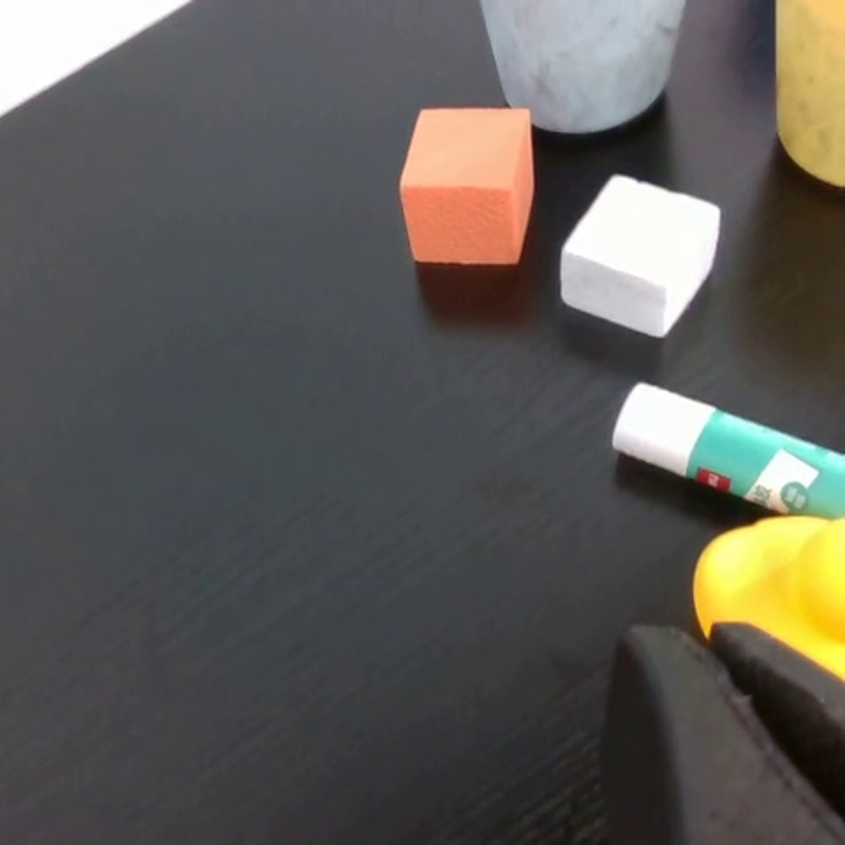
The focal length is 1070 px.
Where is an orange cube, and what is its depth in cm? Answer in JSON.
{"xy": [467, 171], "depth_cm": 34.9}
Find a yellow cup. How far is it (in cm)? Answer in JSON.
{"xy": [812, 25], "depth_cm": 30.0}
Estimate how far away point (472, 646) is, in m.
0.293
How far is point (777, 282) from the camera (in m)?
0.338
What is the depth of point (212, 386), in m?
0.376
